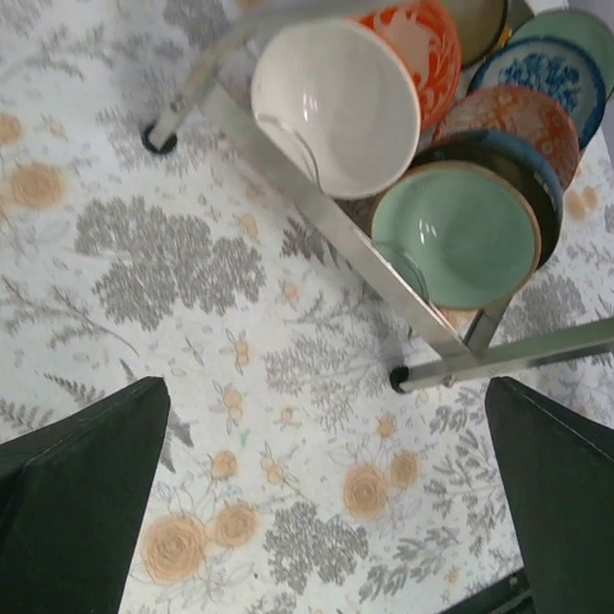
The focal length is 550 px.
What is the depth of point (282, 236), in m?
0.426
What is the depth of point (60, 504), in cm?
9.0
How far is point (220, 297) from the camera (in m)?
0.388
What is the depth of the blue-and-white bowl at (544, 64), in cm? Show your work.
Real size ≈ 10.6 cm
Edge pixels: (493, 55), (604, 109)
Apparent size = √((604 − 493)² + (109 − 55)²) = 123 px
Distance = focal length × real size / apparent size = 550 × 10.6 / 123 = 47.4 cm
